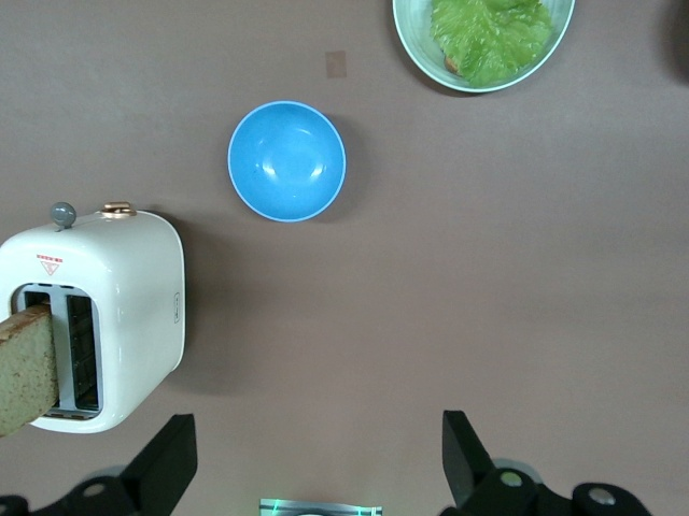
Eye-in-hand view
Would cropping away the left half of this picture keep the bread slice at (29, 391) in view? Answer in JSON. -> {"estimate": "no"}
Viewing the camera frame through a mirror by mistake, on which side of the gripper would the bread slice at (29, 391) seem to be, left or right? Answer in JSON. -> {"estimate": "right"}
